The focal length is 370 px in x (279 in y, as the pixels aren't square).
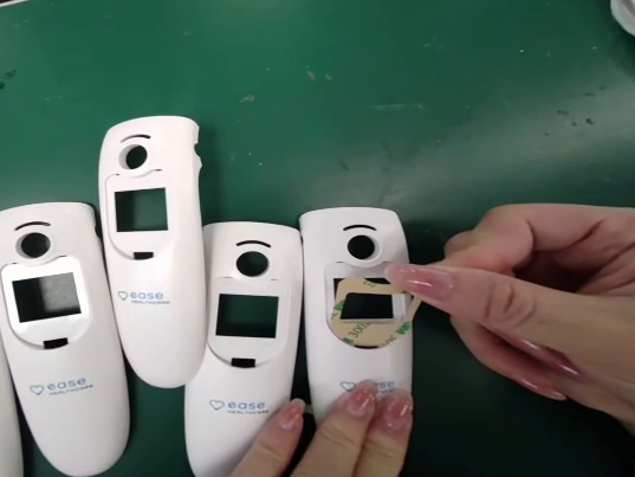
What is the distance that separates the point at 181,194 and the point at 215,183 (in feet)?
0.097

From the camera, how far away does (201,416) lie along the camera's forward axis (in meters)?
0.140

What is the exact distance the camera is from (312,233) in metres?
0.158

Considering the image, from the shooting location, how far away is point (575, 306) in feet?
0.394

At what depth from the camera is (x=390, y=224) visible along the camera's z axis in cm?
16.6

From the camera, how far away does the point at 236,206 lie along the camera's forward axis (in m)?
0.153

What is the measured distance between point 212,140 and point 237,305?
0.305 feet

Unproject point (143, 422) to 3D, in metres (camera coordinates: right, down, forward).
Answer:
(-0.070, 0.099, 0.146)

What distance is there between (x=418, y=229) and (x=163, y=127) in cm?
12.2

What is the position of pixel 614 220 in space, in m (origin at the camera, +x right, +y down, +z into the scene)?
(0.084, -0.008, 0.137)

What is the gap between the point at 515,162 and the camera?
0.634ft

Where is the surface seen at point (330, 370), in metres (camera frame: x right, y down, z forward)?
(0.003, 0.069, 0.160)

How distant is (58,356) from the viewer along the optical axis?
121mm

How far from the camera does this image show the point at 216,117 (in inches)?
5.93

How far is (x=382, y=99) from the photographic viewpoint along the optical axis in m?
0.173
